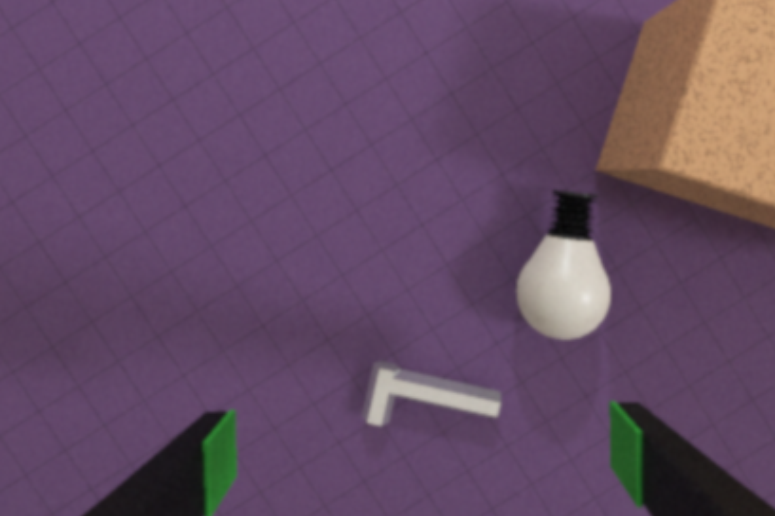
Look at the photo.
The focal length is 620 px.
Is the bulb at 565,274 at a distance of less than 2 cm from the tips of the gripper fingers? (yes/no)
no
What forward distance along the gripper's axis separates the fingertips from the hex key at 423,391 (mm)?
49 mm
